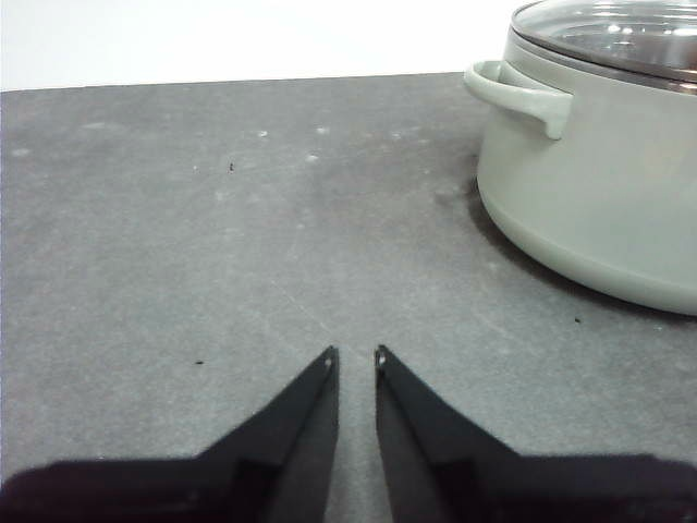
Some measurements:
1. Using depth, how far is the spot at column 537, row 256 from the spot at column 490, row 246 (meters)?
0.049 m.
2. Depth ordering question: the spot at column 490, row 246 in front of the spot at column 670, row 162 relative to the camera? Answer yes or no.
No.
3. How far away does the spot at column 14, row 401 sit from the point where this was shot (meters)?
0.244 m.
4. What's the range from the camera to the spot at column 359, row 198 (meters)?
0.414 m.
5. Which of these is closer to the viewer: the spot at column 210, row 238 or the spot at column 537, row 256?
The spot at column 537, row 256.
6. Give the depth of the spot at column 9, row 269 relative to the camera. Report lengths in meters.
0.331 m.
7. Kindly provide the distance between the spot at column 670, row 162 and the spot at column 210, row 238. Report lengths in meters.
0.287 m.
8. Give me the direct distance from the spot at column 9, row 269 to the spot at column 359, row 198. Report lengths in meters.
0.255 m.
